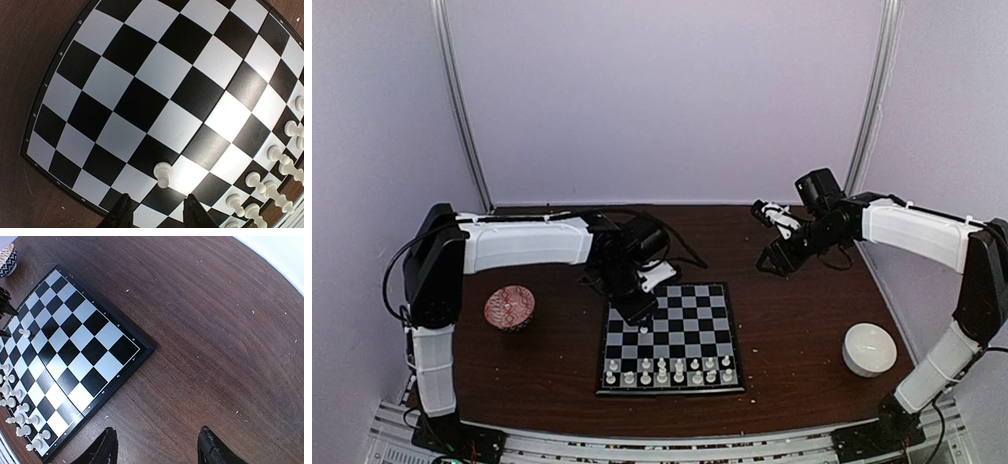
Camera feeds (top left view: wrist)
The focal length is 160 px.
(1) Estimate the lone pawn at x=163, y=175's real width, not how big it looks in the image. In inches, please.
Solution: 0.6 in
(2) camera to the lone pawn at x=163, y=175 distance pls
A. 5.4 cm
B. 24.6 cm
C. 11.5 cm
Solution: C.
